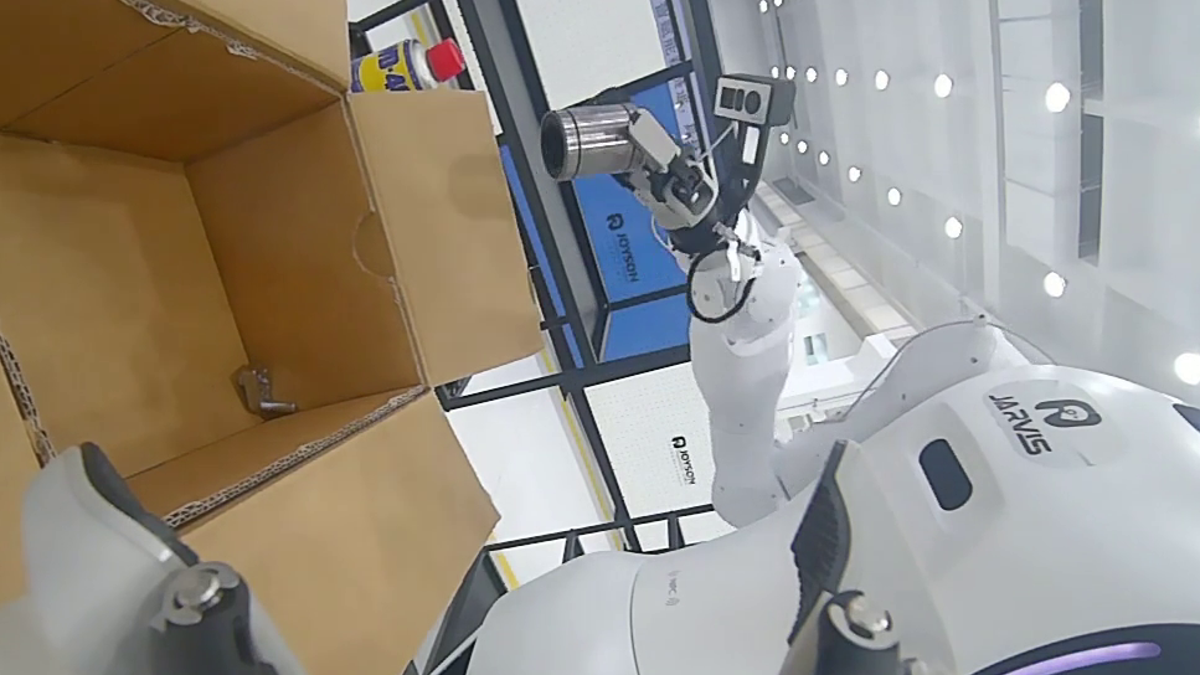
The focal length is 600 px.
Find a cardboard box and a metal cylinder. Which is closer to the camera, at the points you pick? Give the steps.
Cardboard box: pixel (71, 113), depth ≈ 34.0 cm
Metal cylinder: pixel (583, 140), depth ≈ 48.7 cm
Comparison: 34.0 < 48.7
Answer: cardboard box
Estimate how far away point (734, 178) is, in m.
0.544
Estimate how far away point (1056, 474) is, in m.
0.332
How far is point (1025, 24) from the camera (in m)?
3.549
